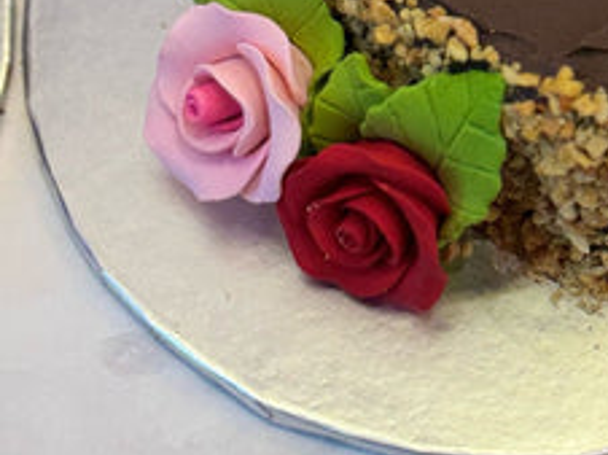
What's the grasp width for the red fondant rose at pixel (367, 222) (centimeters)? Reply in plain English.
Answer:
The red fondant rose at pixel (367, 222): about 4.5 cm.
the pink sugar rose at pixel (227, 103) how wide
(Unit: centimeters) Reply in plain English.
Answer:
Something like 4.6 cm.
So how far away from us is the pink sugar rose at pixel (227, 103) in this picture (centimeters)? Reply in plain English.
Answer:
It's roughly 70.3 cm from the lens.
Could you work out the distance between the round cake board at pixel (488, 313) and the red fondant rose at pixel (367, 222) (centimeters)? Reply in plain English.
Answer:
Approximately 4.2 cm.
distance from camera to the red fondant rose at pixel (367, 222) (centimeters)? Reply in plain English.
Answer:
About 69.1 cm from the camera.
